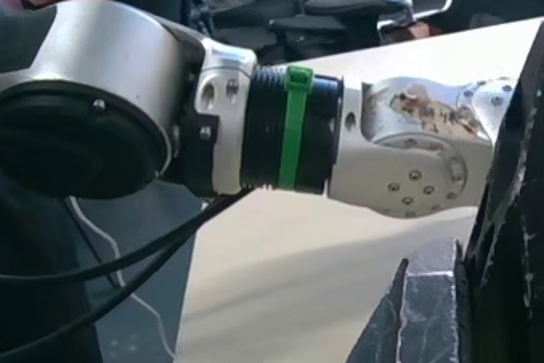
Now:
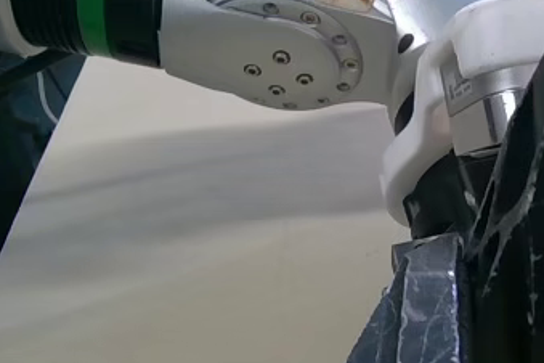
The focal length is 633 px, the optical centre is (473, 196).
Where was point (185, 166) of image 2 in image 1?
[306, 280]
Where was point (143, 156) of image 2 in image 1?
[271, 276]
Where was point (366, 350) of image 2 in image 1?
on the gripper
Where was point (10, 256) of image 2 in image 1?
[186, 358]
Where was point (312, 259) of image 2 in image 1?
hidden
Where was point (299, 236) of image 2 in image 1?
hidden
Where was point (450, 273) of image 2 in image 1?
on the gripper
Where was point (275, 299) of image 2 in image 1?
out of view
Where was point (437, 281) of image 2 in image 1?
on the gripper
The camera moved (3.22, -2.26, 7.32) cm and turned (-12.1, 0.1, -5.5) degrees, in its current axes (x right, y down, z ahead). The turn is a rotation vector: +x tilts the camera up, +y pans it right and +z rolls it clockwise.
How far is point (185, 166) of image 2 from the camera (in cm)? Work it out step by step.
In image 1: (306, 280)
Lens distortion: small
With the camera's turn undone = (306, 280) rotated by (12.1, -0.1, 5.5) degrees = (304, 130)
Shift in x = 304 - 185 = 119 px
Pixels from centre = 304 - 473 = -169 px
Depth = (focal length * move right - pixels from centre * move ahead) / shift = (633 * 3.22 - (-169) * 7.32) / 119 = (2038.26 - (-1237.08)) / 119 = 3275.34 / 119 = 27.5 cm
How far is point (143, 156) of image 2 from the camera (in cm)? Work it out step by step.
In image 1: (271, 276)
Lens distortion: small
With the camera's turn undone = (271, 276) rotated by (12.1, -0.1, 5.5) degrees = (270, 122)
Shift in x = 270 - 143 = 127 px
Pixels from centre = 270 - 473 = -203 px
Depth = (focal length * move right - pixels from centre * move ahead) / shift = (633 * 3.22 - (-203) * 7.32) / 127 = (2038.26 - (-1485.96)) / 127 = 3524.22 / 127 = 27.7 cm
